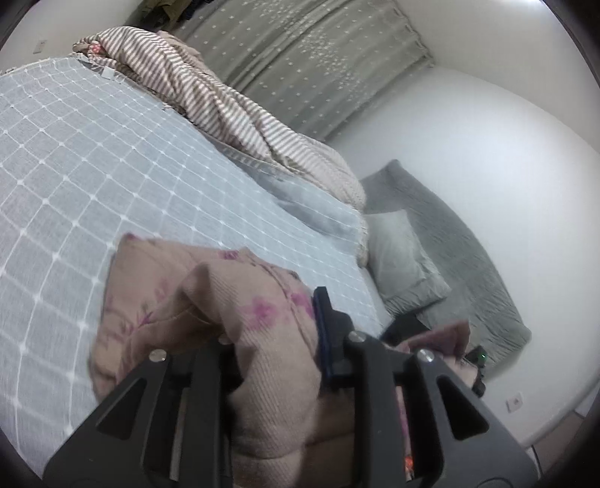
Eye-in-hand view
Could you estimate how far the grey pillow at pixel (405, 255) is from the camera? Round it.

1.2 m

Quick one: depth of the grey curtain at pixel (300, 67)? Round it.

1.8 m

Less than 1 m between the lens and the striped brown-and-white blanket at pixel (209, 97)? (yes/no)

Yes

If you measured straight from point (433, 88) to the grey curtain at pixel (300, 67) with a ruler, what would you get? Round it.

1.5 m

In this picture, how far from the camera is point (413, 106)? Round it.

1.9 m

